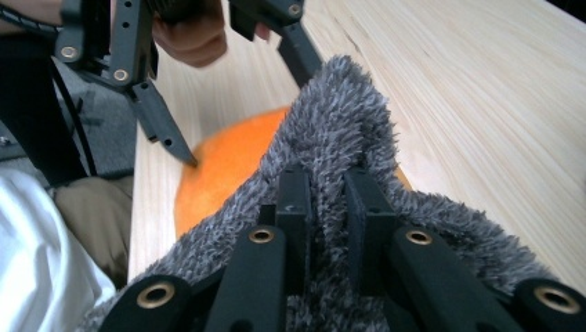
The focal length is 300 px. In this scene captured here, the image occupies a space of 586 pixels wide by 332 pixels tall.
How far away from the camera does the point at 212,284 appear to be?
67 millimetres

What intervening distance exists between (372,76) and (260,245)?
32.2 cm

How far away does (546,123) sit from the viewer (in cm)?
30.0

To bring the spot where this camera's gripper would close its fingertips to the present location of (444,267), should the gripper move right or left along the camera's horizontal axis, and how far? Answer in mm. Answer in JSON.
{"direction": "right", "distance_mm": 21}

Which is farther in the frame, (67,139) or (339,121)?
(67,139)

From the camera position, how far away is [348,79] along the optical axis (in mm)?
93

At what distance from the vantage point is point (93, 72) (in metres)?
0.137

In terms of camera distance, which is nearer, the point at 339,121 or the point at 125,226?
the point at 339,121

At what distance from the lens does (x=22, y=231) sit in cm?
27.1

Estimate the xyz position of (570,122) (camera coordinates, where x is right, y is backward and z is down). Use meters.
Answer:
(0.281, -0.301, -0.045)

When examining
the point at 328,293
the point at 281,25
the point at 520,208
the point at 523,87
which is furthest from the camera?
the point at 523,87

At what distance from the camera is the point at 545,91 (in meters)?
0.331

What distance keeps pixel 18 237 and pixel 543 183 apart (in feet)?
1.522

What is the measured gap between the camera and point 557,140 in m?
0.286

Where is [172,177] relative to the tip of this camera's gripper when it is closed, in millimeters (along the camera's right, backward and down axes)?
(-112, -145, 1)

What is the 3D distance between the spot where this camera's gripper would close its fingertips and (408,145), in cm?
19.8

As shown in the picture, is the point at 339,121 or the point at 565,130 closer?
the point at 339,121

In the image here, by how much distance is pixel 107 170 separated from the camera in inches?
43.93

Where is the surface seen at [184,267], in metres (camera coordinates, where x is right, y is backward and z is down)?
(-0.034, -0.095, 0.032)

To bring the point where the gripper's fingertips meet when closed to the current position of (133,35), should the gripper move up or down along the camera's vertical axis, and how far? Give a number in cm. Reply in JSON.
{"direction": "up", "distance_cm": 6.7}

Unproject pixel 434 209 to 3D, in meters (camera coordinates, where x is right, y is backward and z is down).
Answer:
(0.045, -0.093, 0.013)

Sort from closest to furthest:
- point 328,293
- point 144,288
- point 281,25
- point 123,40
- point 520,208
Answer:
point 144,288 < point 328,293 < point 123,40 < point 281,25 < point 520,208

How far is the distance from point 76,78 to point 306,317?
1.789m

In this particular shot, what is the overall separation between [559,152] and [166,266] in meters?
0.343

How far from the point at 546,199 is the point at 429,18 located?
0.999ft

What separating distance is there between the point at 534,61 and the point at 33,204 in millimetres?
589

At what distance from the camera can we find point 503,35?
1.324ft
